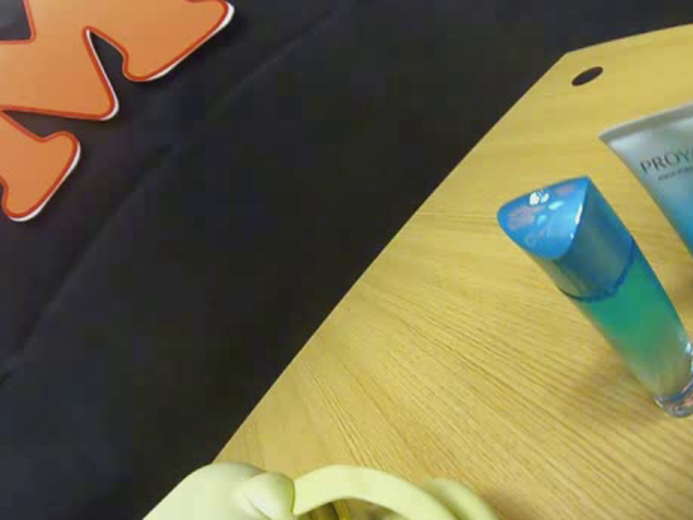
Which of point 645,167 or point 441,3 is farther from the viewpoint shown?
point 441,3

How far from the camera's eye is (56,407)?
0.544 meters

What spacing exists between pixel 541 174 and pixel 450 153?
0.718 ft

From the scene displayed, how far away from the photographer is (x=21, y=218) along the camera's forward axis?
506mm

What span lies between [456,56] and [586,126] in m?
0.259

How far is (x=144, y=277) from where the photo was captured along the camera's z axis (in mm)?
578

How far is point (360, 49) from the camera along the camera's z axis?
62.9cm

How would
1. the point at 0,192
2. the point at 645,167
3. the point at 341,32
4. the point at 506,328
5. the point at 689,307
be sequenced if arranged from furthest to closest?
the point at 341,32 → the point at 0,192 → the point at 506,328 → the point at 689,307 → the point at 645,167

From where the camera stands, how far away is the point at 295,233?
652 millimetres

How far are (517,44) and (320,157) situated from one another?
0.407 metres

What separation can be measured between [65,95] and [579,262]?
608 millimetres

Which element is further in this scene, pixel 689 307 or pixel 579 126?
pixel 579 126

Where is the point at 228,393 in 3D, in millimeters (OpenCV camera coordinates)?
(-168, 207, 639)

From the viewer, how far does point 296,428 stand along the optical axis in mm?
530

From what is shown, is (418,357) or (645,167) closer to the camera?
(645,167)

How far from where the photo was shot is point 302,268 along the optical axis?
66.2 cm

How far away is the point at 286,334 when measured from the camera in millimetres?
662

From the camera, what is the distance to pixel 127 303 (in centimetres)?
57.3

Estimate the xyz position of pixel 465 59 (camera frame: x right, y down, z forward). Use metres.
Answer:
(0.176, -0.366, 0.687)

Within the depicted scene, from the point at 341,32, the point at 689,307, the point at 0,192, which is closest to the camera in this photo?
the point at 689,307

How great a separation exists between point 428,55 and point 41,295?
0.644 metres

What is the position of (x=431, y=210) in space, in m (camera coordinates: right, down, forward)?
(0.118, -0.082, 0.678)

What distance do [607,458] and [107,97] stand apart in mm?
652
